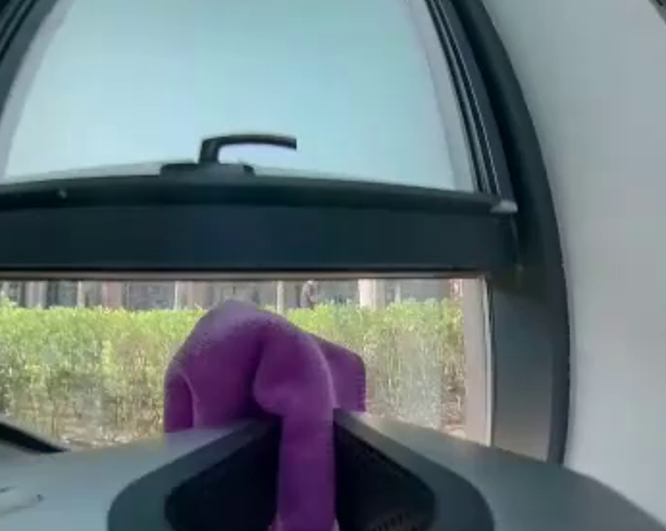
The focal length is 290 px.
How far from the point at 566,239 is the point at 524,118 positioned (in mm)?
201

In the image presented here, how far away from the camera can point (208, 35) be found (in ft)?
1.263

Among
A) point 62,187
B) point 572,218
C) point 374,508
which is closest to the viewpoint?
point 374,508

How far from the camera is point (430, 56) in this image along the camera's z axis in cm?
48.3

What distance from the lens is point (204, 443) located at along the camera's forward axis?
0.070 metres

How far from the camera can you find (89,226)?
10.33 inches

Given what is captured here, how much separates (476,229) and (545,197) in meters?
0.120

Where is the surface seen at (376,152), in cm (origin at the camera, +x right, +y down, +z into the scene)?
(6.7, -17.2, 42.8)

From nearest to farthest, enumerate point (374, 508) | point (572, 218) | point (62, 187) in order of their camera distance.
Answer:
point (374, 508)
point (62, 187)
point (572, 218)

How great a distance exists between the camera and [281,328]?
100 mm

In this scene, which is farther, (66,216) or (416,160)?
(416,160)

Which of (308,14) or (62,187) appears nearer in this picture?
(62,187)

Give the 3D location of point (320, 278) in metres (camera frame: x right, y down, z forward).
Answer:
(-0.016, 0.016, 0.376)

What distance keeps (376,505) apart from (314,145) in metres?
0.415

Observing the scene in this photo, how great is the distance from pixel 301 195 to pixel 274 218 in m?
0.040

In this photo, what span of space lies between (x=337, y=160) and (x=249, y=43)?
0.258m

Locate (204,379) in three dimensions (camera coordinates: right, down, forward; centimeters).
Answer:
(-4.4, 4.0, 9.1)

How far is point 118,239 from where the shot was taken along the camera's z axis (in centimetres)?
27.2

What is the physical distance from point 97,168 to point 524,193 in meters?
0.613

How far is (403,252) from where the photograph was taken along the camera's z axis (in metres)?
0.359

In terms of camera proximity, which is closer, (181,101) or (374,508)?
(374,508)

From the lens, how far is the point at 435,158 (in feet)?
1.492

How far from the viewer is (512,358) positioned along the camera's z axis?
1.329 feet
